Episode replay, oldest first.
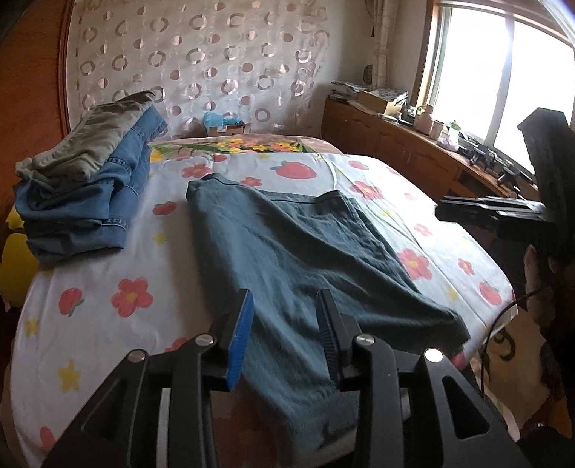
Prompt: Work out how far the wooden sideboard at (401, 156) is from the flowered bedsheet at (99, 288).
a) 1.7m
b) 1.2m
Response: a)

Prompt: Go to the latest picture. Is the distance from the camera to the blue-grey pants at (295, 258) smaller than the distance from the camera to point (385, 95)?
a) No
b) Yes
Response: b)

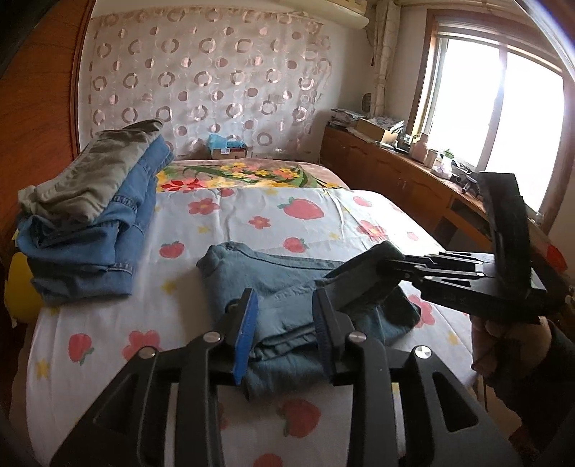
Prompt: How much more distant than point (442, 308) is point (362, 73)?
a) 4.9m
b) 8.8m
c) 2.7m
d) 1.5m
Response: d)

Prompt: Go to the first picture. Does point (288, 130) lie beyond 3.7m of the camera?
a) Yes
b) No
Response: b)

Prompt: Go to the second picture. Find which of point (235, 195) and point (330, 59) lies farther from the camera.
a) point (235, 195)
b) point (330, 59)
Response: b)

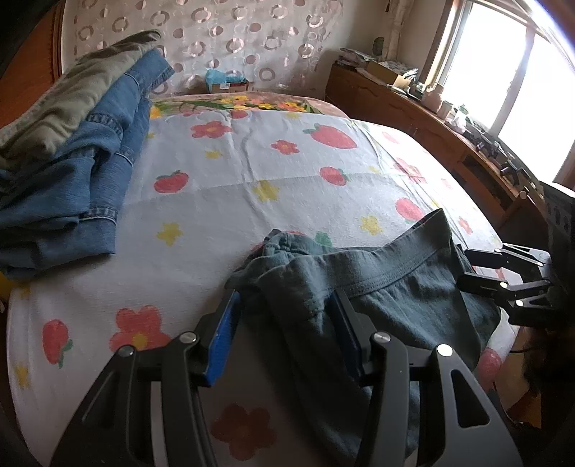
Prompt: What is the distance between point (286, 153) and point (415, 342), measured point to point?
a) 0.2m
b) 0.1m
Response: a)

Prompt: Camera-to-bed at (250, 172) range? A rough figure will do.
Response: 0.2m

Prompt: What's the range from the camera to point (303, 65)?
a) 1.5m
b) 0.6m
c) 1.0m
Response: a)

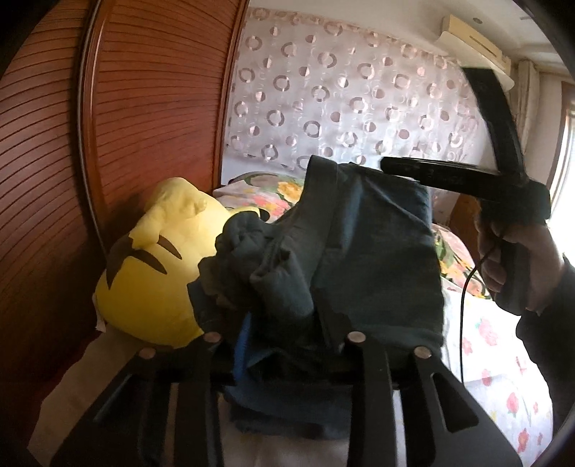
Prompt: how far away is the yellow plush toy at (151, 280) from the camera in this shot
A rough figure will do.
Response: 0.3m

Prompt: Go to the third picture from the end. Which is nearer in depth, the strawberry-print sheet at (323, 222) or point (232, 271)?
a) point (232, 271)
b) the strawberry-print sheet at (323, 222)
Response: a)

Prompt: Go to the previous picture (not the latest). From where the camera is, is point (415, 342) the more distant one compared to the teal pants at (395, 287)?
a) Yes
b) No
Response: b)

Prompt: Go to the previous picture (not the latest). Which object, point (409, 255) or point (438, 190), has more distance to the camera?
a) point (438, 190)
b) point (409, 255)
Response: a)

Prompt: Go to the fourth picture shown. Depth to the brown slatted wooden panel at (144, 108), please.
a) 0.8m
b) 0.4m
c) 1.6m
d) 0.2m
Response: b)

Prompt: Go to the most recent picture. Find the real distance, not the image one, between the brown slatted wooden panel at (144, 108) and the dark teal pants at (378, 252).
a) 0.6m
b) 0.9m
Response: a)

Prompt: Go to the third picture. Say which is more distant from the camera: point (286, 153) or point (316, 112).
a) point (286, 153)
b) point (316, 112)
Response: b)

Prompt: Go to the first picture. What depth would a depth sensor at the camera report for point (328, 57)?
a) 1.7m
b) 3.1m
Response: a)

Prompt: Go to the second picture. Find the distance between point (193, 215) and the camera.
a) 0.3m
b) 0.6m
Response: a)

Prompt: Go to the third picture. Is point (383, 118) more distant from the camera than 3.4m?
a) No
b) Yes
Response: a)

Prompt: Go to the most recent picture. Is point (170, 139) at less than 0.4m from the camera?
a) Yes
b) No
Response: b)

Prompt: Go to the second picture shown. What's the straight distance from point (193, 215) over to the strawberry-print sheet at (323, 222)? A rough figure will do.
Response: 0.2m

